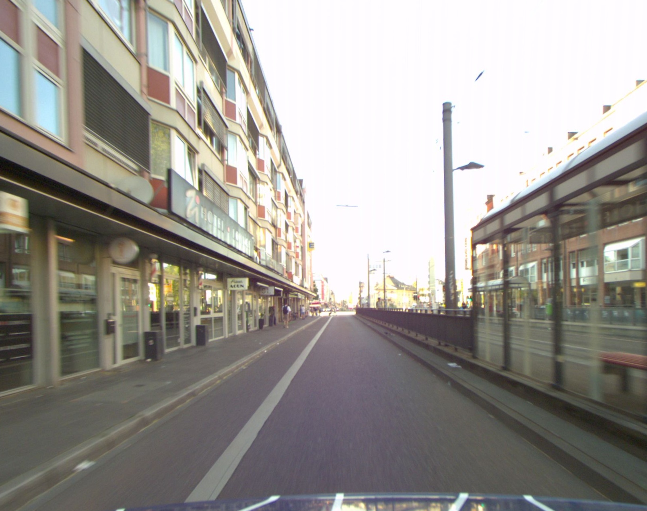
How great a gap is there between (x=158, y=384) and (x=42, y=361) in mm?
1993

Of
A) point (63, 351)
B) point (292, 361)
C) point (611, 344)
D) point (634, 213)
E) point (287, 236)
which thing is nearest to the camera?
point (634, 213)

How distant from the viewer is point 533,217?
4.81 metres

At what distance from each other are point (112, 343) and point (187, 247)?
322cm

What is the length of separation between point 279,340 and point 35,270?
11345 mm

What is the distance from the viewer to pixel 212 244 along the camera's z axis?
38.7 ft

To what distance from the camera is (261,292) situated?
23218 mm

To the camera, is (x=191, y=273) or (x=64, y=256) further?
(x=191, y=273)

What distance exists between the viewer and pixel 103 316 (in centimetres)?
808

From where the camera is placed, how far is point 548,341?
13175 mm

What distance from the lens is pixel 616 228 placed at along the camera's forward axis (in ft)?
17.8

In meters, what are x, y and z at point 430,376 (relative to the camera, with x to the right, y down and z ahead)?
(2.32, 2.59, 7.45)

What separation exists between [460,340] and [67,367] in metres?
8.32

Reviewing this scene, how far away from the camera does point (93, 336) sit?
7.71 meters

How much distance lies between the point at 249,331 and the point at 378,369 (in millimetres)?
12858

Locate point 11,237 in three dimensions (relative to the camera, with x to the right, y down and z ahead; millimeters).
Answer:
(-3972, -196, 4982)

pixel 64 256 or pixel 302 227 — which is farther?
pixel 302 227

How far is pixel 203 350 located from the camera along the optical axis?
12.7m

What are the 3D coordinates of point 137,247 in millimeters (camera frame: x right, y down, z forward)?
(-4576, -143, 9425)

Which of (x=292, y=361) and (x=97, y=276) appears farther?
(x=292, y=361)

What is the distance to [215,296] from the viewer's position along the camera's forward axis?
16.5 m

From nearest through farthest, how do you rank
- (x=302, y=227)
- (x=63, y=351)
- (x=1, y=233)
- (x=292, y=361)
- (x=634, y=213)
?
(x=634, y=213) < (x=1, y=233) < (x=63, y=351) < (x=292, y=361) < (x=302, y=227)

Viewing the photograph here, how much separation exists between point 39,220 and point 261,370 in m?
5.52
